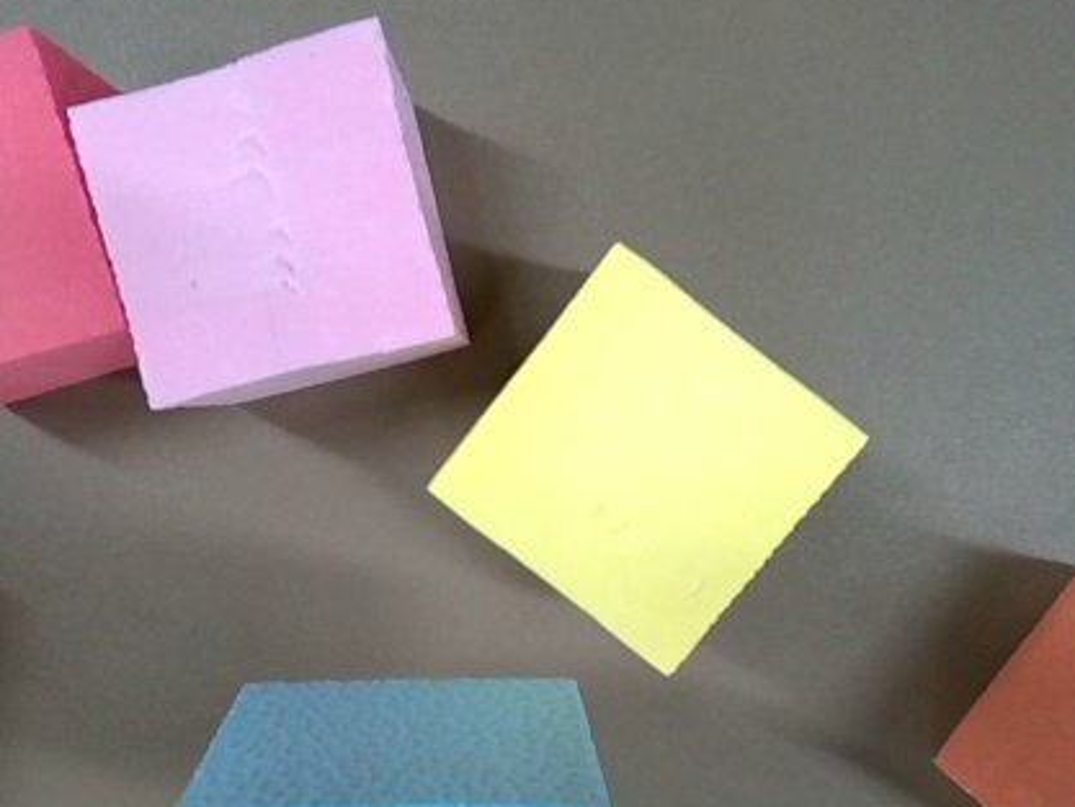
### With the yellow block near [648, 457] as the reference, is the pink block near [269, 210] to its left or right in the image?
a) right b) left
b

### Estimate the width of the yellow block near [648, 457]: is it below 1.1 inches?
a) No b) Yes
a

### If the robot picked up the pink block near [269, 210], which way would it have to carry it in the image to reach the yellow block near [648, 457], down or up?
a) up b) down
b

